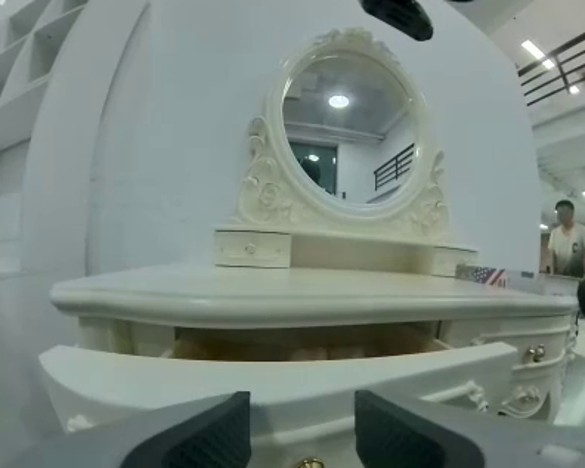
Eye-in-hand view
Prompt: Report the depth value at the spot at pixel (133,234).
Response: 603 mm.

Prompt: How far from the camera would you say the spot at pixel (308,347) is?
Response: 265 mm.

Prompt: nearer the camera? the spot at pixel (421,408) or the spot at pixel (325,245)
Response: The spot at pixel (421,408).

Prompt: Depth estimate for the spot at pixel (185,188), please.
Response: 626 mm.

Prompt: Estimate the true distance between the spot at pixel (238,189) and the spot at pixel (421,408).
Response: 638 mm.

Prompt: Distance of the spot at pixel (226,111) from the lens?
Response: 656 mm.

